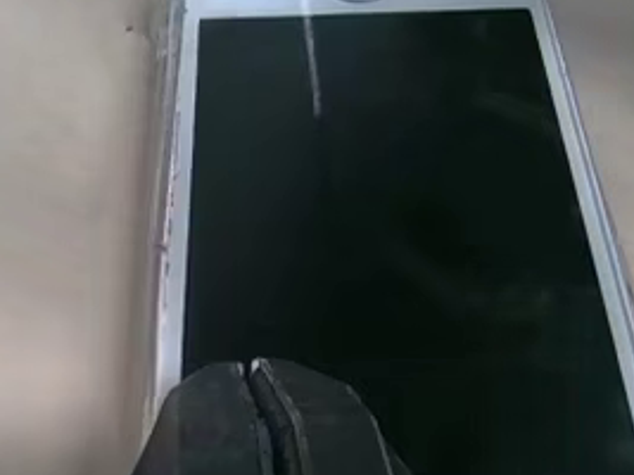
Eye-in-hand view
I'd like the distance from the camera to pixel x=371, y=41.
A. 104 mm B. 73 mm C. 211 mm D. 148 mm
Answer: D
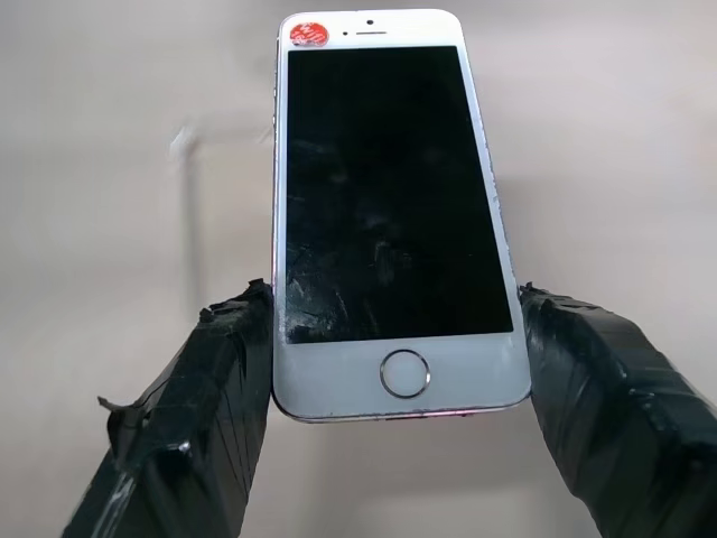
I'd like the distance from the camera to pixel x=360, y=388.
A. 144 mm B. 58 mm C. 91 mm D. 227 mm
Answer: C
